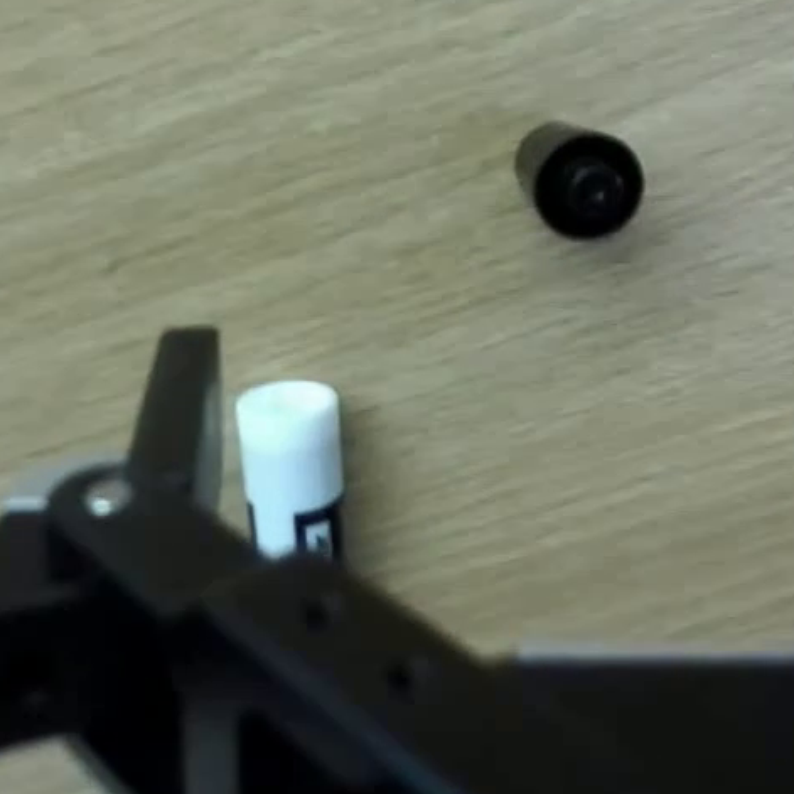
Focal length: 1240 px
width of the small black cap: 2.1 cm
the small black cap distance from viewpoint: 19.8 cm
